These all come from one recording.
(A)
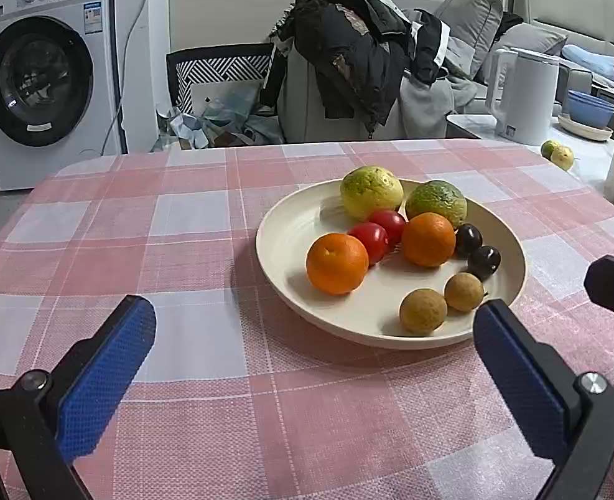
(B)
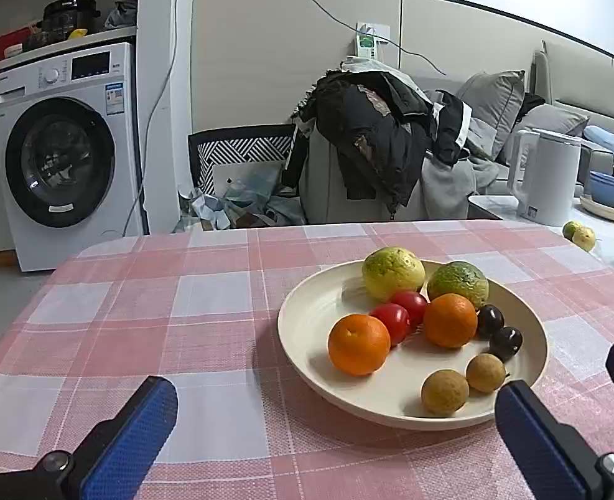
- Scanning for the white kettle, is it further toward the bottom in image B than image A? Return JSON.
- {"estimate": "yes"}
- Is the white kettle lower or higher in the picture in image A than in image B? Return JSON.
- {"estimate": "higher"}
